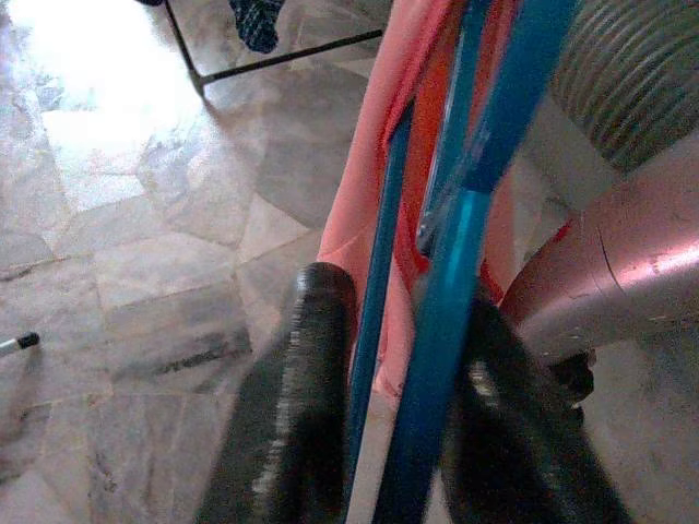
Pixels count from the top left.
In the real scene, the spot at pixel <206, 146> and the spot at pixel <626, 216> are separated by 963 mm, point to point.
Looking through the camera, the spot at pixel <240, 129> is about 1062 mm away.
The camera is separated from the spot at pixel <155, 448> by 724 mm.
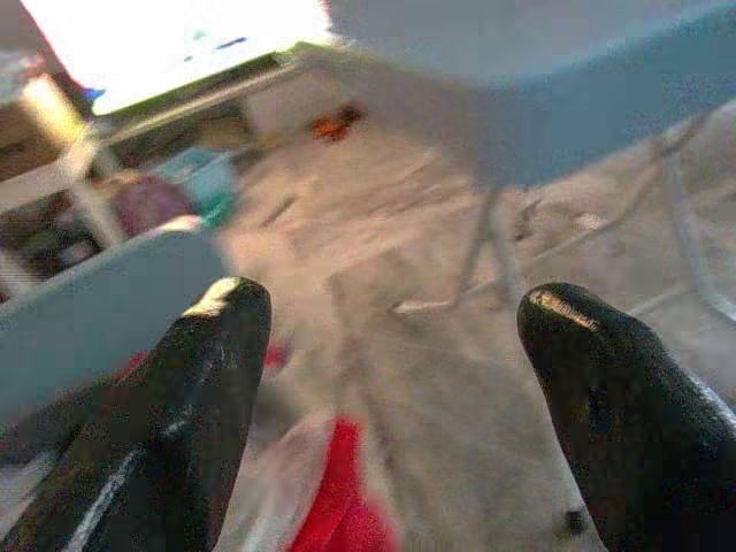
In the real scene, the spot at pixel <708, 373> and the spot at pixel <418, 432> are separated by 517 mm, point to point.
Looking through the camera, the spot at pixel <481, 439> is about 826 mm away.
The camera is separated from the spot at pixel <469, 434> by 835 mm.
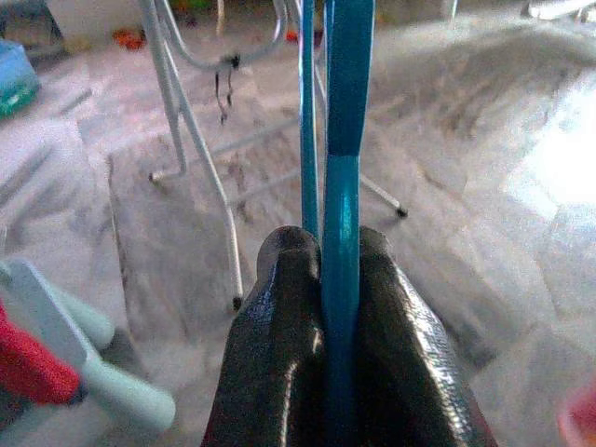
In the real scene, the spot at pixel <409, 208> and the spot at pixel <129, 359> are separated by 774 mm, point to point.
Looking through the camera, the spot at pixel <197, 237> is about 1021 mm away.
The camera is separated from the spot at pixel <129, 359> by 809 mm.
